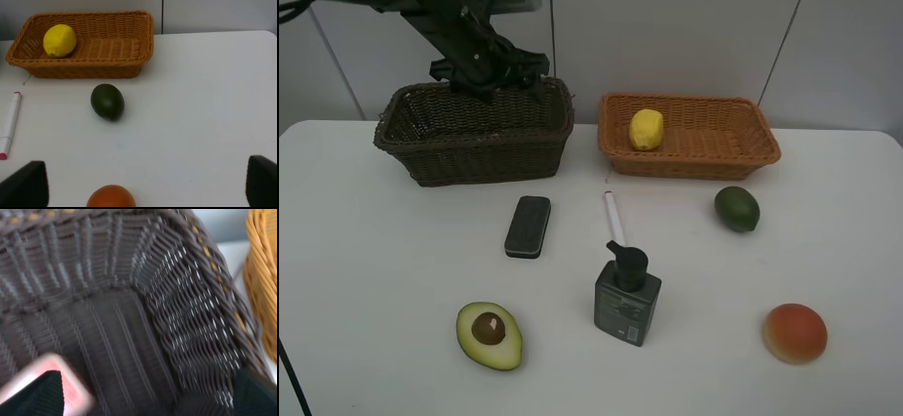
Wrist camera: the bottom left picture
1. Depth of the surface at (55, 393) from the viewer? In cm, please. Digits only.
11.2
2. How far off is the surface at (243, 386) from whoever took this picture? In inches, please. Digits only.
4.3
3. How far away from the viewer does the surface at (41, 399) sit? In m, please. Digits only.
0.099
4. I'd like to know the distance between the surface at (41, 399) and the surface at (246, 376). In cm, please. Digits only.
8.1
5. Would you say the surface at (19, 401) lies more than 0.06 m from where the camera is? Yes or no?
yes
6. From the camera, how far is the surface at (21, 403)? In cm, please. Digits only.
9.0
